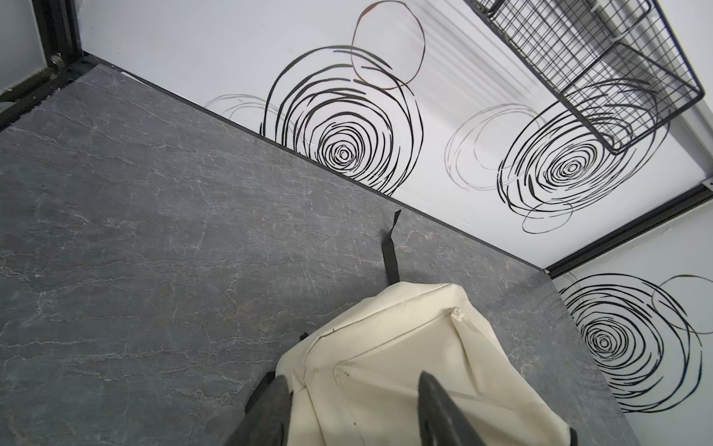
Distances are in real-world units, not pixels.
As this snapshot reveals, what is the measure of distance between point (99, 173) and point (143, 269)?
0.12m

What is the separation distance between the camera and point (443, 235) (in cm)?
62.3

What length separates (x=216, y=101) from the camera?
0.47 meters

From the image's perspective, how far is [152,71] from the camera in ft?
1.43

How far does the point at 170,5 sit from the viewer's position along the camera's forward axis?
1.274ft

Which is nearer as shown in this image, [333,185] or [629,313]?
[333,185]

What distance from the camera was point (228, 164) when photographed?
1.322ft

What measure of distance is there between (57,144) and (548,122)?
74.9 centimetres

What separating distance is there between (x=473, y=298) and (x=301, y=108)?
47.6 cm

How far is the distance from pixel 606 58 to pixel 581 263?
0.59 metres

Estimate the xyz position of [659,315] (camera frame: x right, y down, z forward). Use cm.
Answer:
(72.7, 20.7, 64.2)

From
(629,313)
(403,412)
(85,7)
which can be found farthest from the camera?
(629,313)

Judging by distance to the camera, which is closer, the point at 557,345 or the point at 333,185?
the point at 333,185

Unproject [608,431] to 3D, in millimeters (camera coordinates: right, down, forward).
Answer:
(499, 386, 524)

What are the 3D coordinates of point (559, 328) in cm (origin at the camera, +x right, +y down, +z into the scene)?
(50.3, 24.5, 66.4)

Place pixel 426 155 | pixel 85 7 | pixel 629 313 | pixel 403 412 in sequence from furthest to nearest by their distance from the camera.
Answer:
1. pixel 629 313
2. pixel 426 155
3. pixel 85 7
4. pixel 403 412

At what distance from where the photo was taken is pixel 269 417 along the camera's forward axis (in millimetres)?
71

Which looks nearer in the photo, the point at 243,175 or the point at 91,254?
the point at 91,254

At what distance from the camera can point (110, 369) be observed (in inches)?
8.45

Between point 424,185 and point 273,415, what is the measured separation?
23.44 inches

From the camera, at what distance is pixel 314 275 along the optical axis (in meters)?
0.37

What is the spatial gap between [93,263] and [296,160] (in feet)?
1.02

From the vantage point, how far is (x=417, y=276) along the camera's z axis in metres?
0.49
